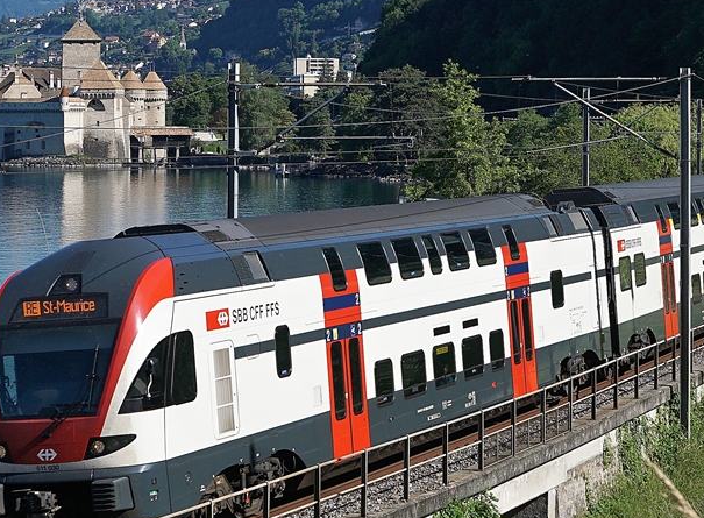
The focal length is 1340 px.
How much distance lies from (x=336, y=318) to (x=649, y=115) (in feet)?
203

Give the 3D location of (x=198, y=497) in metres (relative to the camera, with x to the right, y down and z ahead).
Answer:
(-1.62, 2.54, 14.67)

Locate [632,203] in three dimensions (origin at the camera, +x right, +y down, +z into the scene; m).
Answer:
(5.46, -1.08, 25.71)

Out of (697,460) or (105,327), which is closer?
(105,327)

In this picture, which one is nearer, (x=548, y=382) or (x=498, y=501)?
(x=498, y=501)

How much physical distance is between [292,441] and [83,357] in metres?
3.02

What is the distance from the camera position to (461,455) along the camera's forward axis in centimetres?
1867

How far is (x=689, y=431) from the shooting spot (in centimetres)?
2324

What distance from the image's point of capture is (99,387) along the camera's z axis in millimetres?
13956

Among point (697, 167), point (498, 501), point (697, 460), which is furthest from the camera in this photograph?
point (697, 167)

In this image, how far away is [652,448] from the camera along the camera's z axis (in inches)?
891

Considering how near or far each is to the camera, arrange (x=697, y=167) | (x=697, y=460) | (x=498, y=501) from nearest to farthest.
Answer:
(x=498, y=501) < (x=697, y=460) < (x=697, y=167)

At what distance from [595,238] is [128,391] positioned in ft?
38.9

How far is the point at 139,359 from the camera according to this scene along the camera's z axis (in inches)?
552

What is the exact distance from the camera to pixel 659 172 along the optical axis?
68137 millimetres

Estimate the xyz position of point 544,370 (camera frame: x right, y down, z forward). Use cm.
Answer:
(318, 185, 2210)

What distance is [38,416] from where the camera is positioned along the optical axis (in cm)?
1413

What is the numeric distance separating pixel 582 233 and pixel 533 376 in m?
2.96

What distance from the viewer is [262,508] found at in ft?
51.7

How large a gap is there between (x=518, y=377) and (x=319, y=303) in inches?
228

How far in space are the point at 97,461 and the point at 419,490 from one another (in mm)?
4567

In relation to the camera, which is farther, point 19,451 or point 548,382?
point 548,382

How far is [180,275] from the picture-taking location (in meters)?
14.7
